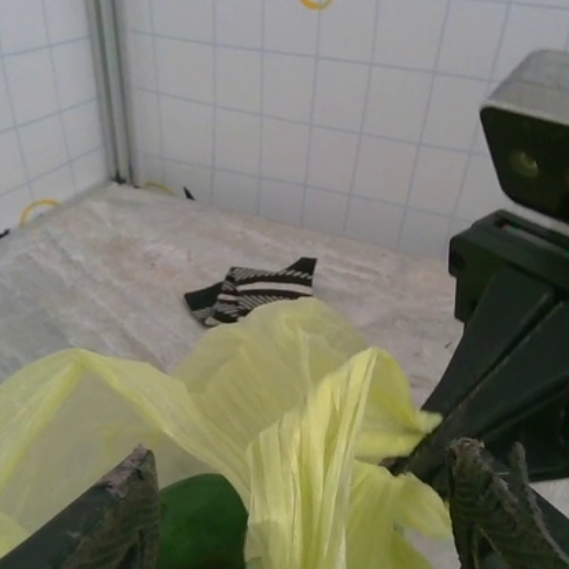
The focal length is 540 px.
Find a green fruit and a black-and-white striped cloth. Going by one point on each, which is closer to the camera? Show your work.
Green fruit: at (200, 562), depth ≈ 26.9 cm
Black-and-white striped cloth: at (247, 289), depth ≈ 54.2 cm
Comparison: 26.9 < 54.2
Closer to the camera: green fruit
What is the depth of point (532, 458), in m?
0.174
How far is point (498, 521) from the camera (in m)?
0.074
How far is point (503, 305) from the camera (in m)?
0.166
